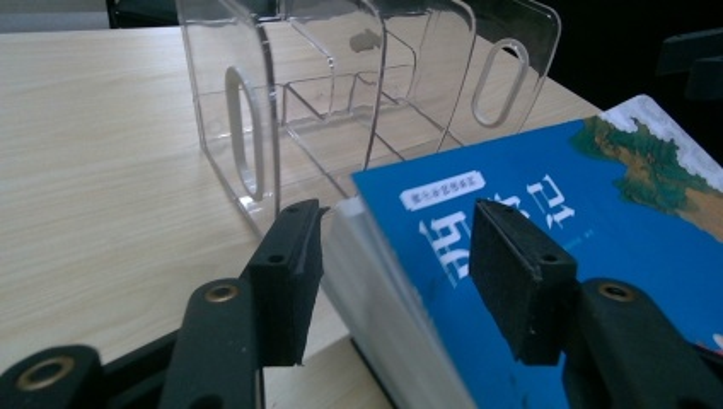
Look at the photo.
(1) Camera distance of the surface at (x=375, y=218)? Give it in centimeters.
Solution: around 12.5 centimeters
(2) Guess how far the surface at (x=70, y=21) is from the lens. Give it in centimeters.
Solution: around 123.6 centimeters
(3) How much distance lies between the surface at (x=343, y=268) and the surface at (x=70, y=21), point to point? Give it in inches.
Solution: around 62.6 inches
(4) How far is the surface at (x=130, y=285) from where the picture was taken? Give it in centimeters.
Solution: around 21.6 centimeters
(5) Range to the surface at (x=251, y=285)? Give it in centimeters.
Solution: around 6.6 centimeters
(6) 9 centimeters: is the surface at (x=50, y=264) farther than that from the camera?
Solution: yes
